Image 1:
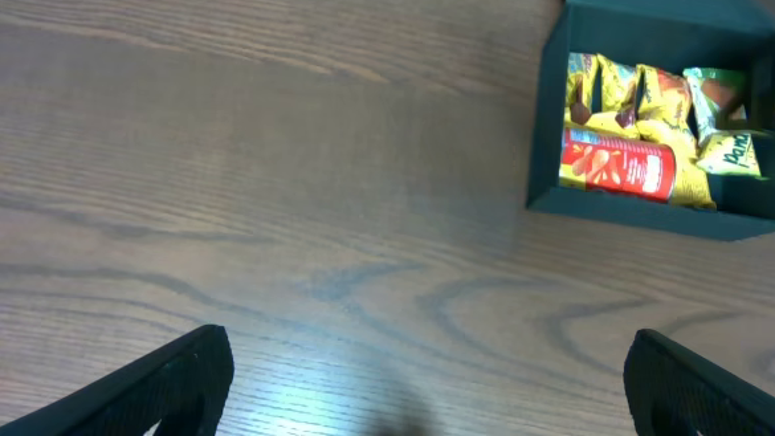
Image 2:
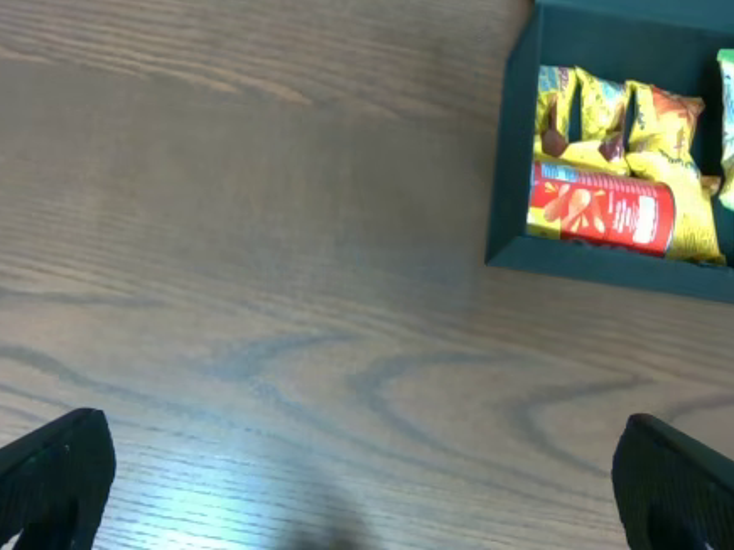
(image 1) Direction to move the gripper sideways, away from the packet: left.
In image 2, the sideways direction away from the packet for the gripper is left.
